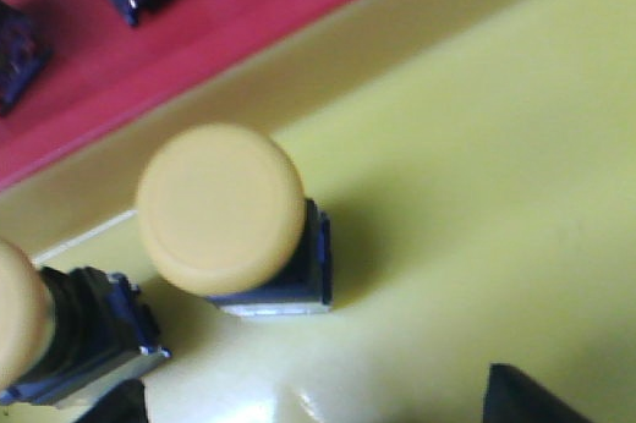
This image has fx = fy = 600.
Query: Estimate the width of the yellow button at (220, 192): is it below 2.3 centimeters? True or false?
Result: false
Query: If the yellow button at (220, 192) stays put, does the red tray at (111, 70) need a nudge closer to the camera or farther from the camera to meet it?
Result: closer
Query: Is the yellow tray at (494, 135) located up or down from the red tray at (111, 70), as seen in the picture?
Result: down
Query: Pretend the robot grabs the yellow tray at (494, 135) and brings it to the yellow button at (220, 192). Does the gripper carry it left or right in the frame?
Result: left
Query: The yellow tray at (494, 135) is where the yellow button at (220, 192) needs to go. Does it have to move closer to the camera or farther from the camera?
Result: farther
Query: I need the yellow button at (220, 192) at the red tray at (111, 70). Do I move it left or right in the picture?
Result: left
